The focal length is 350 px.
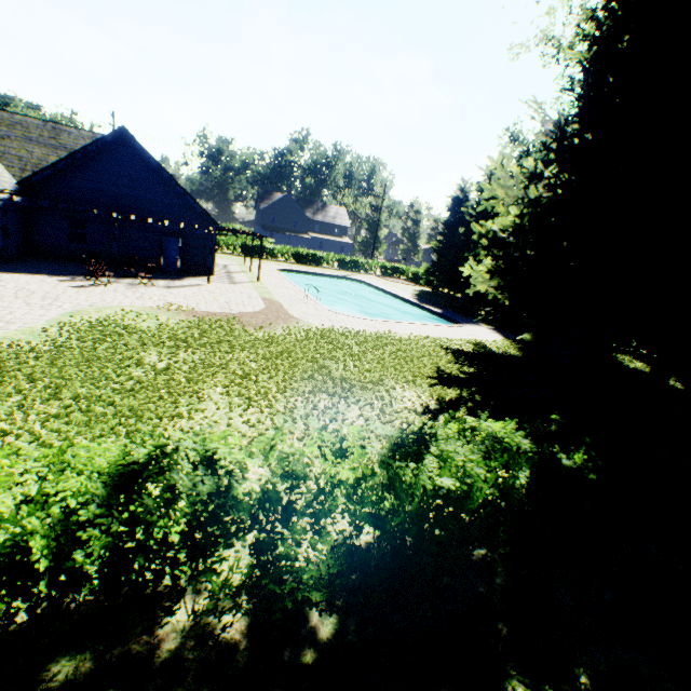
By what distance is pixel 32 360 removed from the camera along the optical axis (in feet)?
27.1

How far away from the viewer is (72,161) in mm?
19000

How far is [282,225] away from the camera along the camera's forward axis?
251ft

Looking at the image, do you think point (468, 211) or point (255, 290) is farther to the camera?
point (468, 211)

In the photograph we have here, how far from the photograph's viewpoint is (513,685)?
3436 mm

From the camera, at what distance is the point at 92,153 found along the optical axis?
64.0 feet

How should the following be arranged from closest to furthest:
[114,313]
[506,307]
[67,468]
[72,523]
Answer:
1. [72,523]
2. [67,468]
3. [114,313]
4. [506,307]

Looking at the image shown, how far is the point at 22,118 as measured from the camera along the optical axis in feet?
70.3

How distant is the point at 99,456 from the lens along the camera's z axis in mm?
3129

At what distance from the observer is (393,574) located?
4.10 m

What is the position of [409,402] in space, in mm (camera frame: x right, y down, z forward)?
(1801, 1589, 9688)

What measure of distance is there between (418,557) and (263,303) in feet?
52.6

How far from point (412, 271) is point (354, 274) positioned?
30.6ft

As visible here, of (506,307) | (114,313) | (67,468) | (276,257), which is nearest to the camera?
(67,468)

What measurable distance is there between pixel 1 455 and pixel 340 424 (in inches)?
222

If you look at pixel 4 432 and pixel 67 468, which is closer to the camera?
pixel 67 468

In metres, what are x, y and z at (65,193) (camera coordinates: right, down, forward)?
(-15.94, -8.63, 19.66)

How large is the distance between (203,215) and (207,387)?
1802cm

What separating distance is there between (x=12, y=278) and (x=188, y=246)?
9.60 metres

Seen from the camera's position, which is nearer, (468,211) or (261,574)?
(261,574)

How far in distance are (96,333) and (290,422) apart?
7.26 meters

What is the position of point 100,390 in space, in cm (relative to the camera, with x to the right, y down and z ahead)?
(-525, 96, 742)

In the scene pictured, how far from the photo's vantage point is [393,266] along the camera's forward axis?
49.3 m
